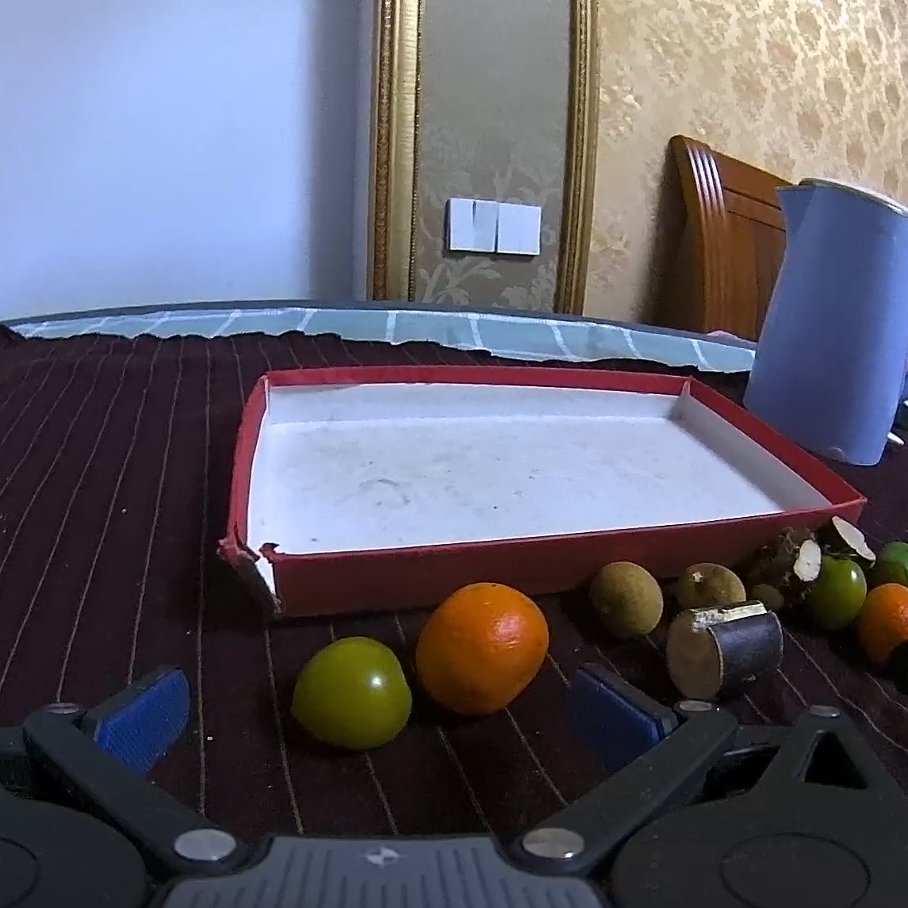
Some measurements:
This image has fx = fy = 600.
Horizontal move in the image needed to bring the blue kettle to the orange located at <482, 647>: left.
Taking the blue kettle as reference, the green fruit located at <351, 692> appears on the left side in the photo.
the blue kettle is the destination; in depth from the camera, the green fruit located at <351, 692> goes farther
Pushing the orange located at <482, 647> to the blue kettle moves it, in depth from the camera, farther
The way the green fruit located at <351, 692> must go, vertically in the frame, to land at the blue kettle is up.
